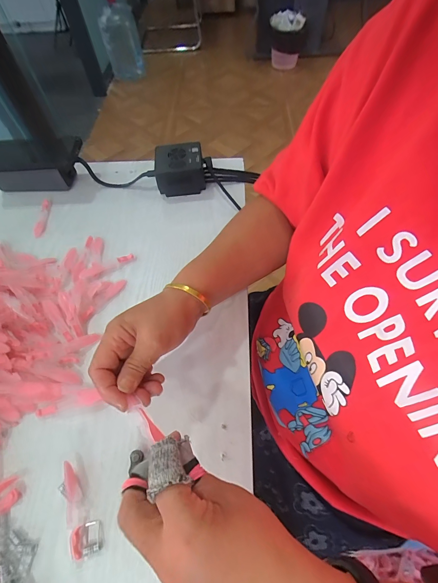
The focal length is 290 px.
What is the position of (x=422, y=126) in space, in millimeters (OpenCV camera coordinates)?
(122, -99, 173)

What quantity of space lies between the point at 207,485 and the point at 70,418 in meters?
0.191

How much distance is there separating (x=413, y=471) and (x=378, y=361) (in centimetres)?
7.6

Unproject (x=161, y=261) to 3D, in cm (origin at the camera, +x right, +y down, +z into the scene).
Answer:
(-8.3, -4.5, 42.3)

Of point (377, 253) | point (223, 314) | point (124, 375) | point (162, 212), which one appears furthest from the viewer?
point (162, 212)

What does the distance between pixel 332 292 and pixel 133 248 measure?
296mm

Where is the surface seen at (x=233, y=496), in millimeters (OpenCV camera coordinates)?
(10, 135, 190)

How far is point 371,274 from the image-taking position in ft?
0.729

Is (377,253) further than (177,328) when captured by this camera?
No

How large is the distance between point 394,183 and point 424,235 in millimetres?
39

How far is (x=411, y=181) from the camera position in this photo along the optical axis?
0.601ft

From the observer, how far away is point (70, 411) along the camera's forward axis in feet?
1.034

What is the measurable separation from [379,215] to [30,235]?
48.8 cm

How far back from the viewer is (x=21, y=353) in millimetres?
337

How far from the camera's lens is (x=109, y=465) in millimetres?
292

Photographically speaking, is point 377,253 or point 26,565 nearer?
point 377,253

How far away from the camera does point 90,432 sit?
0.305 meters

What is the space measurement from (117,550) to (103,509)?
1.36 inches

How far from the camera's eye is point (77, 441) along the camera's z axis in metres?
0.302

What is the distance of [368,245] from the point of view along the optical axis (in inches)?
8.52

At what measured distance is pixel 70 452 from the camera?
29.8 cm

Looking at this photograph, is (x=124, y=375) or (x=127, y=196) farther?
(x=127, y=196)

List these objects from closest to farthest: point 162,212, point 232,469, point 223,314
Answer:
point 232,469 → point 223,314 → point 162,212
